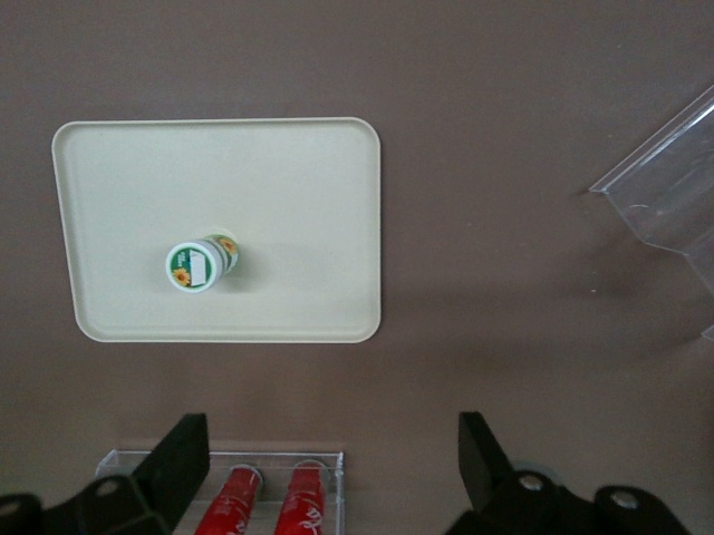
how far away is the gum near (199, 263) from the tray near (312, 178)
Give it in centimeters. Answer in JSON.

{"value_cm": 16.2}

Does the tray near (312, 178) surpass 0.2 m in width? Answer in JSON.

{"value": true}

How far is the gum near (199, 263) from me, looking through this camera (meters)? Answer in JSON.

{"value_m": 0.442}

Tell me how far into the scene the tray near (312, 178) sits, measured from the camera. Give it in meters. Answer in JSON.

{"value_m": 0.505}

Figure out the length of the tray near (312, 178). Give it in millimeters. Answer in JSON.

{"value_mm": 384}

